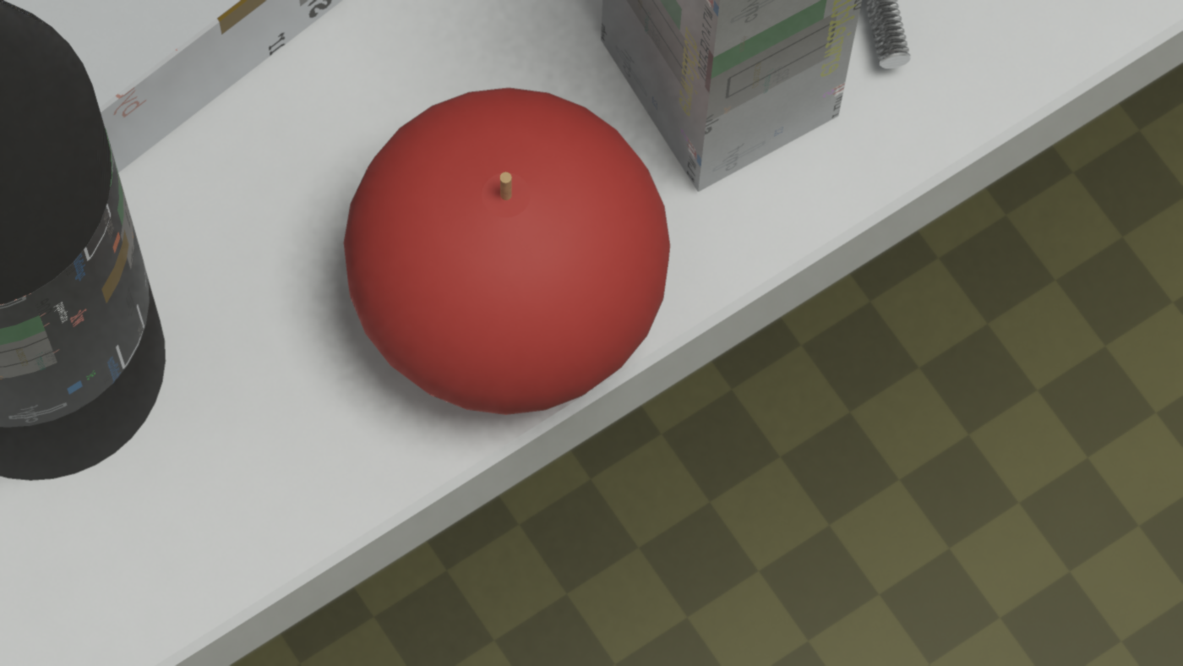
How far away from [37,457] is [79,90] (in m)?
0.135

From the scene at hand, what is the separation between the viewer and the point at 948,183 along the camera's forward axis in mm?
873

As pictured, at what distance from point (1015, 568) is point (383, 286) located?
713 millimetres

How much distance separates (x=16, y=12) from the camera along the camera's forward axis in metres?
0.704

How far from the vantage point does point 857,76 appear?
87.6cm

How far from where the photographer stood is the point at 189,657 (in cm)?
82.7

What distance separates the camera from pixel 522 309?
31.03 inches

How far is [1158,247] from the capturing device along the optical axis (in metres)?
1.517

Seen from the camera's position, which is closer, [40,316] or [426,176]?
[40,316]

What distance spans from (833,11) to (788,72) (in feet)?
0.080

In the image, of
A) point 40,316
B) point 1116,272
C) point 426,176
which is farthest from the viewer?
point 1116,272

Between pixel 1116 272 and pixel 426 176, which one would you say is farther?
pixel 1116 272

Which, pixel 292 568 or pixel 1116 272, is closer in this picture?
pixel 292 568

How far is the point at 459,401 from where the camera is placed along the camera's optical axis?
81.2 cm

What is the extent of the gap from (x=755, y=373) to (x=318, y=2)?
647 mm

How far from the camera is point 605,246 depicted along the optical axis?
0.793 m

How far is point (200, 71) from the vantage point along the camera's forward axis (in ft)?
2.793

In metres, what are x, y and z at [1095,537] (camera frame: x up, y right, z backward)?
(-0.084, 0.207, -1.473)

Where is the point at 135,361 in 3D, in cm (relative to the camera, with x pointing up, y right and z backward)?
(-0.6, -10.3, -81.1)

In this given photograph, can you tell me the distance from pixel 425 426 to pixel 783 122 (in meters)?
0.111

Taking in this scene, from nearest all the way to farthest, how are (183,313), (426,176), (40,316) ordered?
1. (40,316)
2. (426,176)
3. (183,313)

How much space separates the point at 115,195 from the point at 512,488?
739 mm

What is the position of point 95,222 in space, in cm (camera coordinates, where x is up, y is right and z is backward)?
(2.2, -10.1, -73.3)
